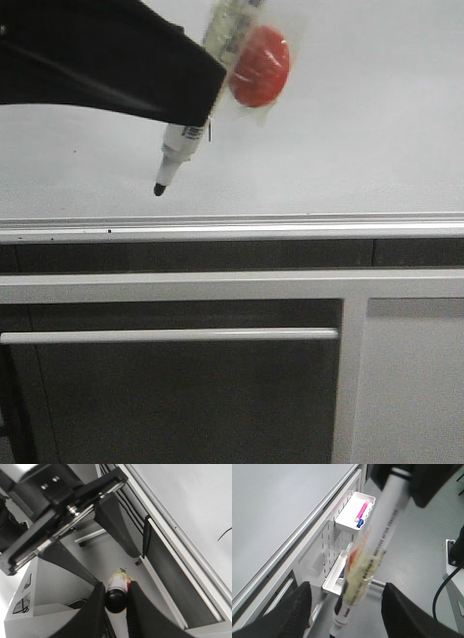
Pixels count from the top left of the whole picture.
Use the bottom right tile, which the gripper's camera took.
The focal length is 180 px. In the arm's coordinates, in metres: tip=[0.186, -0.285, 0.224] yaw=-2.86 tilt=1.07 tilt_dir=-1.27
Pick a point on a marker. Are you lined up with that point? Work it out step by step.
Marker: at (377, 547)
Where the gripper would land, going straight down: (347, 604)
Offset right in the image ~ 0.017 m
Offset up in the image ~ 0.018 m
Image right, in the arm's axes = (cos(yaw), sin(yaw)) = (cos(-2.86), sin(-2.86)) = (-0.961, -0.278)
Image up, in the arm's axes = (-sin(yaw), cos(yaw)) = (0.278, -0.961)
Move = offset right * image right + offset up * image up = 0.017 * (-0.961, -0.278) + 0.018 * (0.278, -0.961) = (-0.011, -0.022) m
Target = tip + move = (0.186, -0.285) + (-0.011, -0.022) = (0.175, -0.307) m
Distance to move = sqrt((-0.011)**2 + (-0.022)**2) = 0.025 m
Lined up (within 0.02 m)? 0.025 >= 0.02, so no
